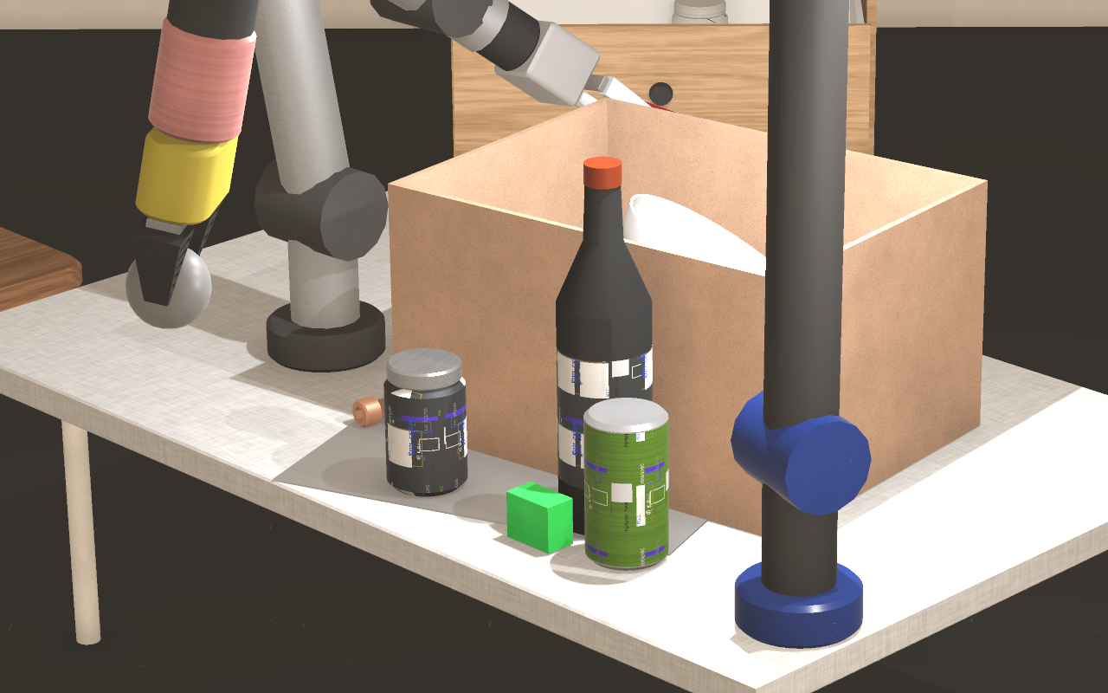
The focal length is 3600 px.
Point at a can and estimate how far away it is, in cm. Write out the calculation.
Location: (626, 483)
Endpoints: (626, 398), (626, 570)
Size in the image = 570 - 398 = 172 px
Actual size ≈ 13.4 cm
Distance = focal length · actual size / size in the image = 3600 · 13.4 / 172 = 280.5 cm
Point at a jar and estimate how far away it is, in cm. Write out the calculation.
Location: (425, 422)
Endpoints: (423, 348), (428, 495)
Size in the image = √((428 - 423)² + (495 - 348)²) = 147 px
Actual size ≈ 12.0 cm
Distance = focal length · actual size / size in the image = 3600 · 12.0 / 147 = 293.9 cm
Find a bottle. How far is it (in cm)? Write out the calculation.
Location: (598, 326)
Endpoints: (556, 346), (652, 346)
Size in the image = 652 - 556 = 96 px
Actual size ≈ 7.5 cm
Distance = focal length · actual size / size in the image = 3600 · 7.5 / 96 = 281.2 cm
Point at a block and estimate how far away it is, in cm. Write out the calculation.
Location: (539, 517)
Endpoints: (507, 517), (572, 517)
Size in the image = 572 - 507 = 65 px
Actual size ≈ 5.4 cm
Distance = focal length · actual size / size in the image = 3600 · 5.4 / 65 = 299.1 cm
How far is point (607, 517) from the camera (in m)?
2.789
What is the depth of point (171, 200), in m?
2.309
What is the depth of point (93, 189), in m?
5.691
